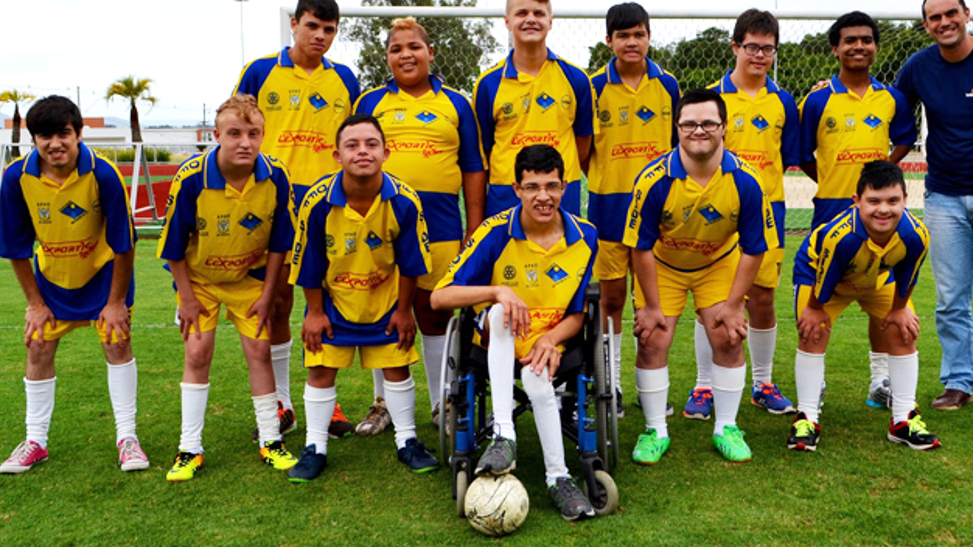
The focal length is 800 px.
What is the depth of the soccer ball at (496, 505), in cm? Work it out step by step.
Edges: (464, 505), (529, 505)
True size ≈ 21.4 cm
Size in pixels = 529 − 464 = 65 px
Depth = focal length × true size / size in pixels = 800 × 21.4 / 65 = 263.4 cm
